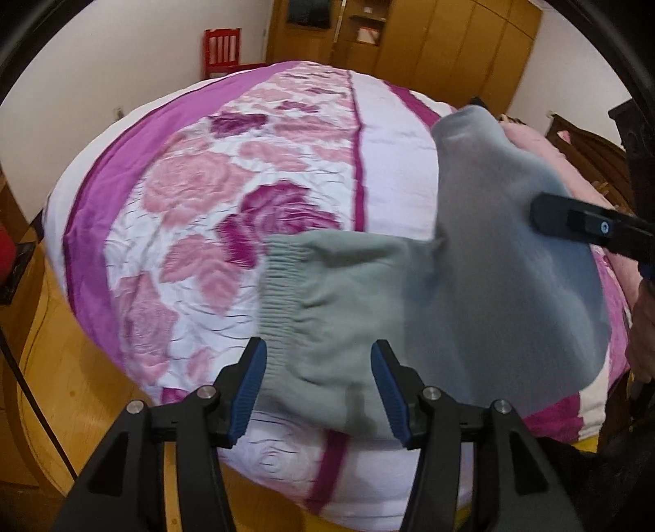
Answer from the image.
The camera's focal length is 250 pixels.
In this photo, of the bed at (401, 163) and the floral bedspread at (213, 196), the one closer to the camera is the floral bedspread.
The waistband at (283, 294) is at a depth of 18.3 cm.
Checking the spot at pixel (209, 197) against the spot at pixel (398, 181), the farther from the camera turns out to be the spot at pixel (398, 181).
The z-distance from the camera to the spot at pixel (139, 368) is 19.4 cm.
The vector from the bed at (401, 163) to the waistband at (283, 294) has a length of 30.7 cm.
